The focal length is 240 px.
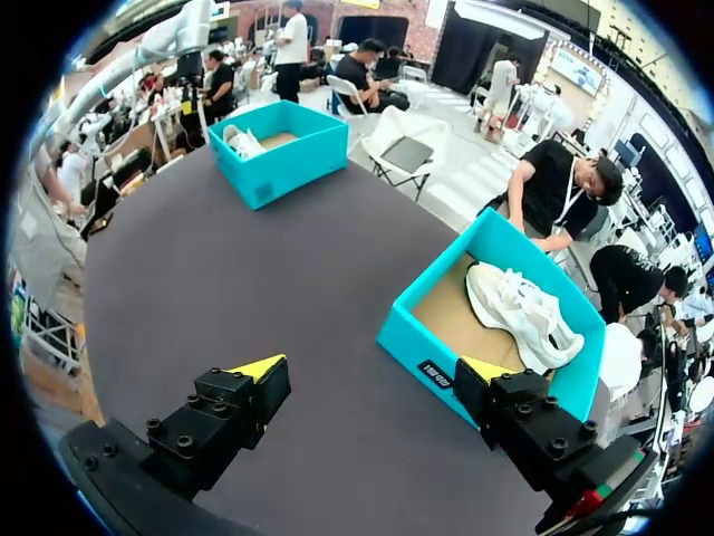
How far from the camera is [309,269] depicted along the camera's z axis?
43.8cm

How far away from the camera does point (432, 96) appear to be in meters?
4.099

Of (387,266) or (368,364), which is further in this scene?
(387,266)

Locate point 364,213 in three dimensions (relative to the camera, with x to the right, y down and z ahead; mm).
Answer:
(-21, -143, 538)

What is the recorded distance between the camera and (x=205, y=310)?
35.9 cm

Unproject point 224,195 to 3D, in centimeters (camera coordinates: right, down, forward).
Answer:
(-40.5, -21.5, 52.3)

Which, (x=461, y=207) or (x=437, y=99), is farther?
(x=437, y=99)

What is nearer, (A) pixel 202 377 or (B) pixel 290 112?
(A) pixel 202 377

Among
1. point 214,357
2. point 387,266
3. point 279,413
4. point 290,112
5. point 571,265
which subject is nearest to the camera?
point 279,413

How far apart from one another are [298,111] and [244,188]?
1.245 ft

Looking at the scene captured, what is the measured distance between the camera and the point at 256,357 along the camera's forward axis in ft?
1.101

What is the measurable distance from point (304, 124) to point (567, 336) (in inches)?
36.30

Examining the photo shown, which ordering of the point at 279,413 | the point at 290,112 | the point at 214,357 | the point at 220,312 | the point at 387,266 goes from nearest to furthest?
1. the point at 279,413
2. the point at 214,357
3. the point at 220,312
4. the point at 387,266
5. the point at 290,112

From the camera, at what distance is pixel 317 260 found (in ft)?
1.482

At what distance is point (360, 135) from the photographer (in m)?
2.263

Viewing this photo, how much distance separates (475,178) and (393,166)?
4.441 feet

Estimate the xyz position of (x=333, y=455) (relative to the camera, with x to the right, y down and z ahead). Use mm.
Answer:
(-60, 270, 273)

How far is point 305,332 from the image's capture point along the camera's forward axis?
1.224 ft

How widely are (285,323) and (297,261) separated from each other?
0.419 feet

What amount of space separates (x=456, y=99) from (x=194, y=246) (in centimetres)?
624.5

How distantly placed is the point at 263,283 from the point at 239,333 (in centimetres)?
10.7

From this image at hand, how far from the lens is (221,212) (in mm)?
490

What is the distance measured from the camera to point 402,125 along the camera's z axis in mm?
1506
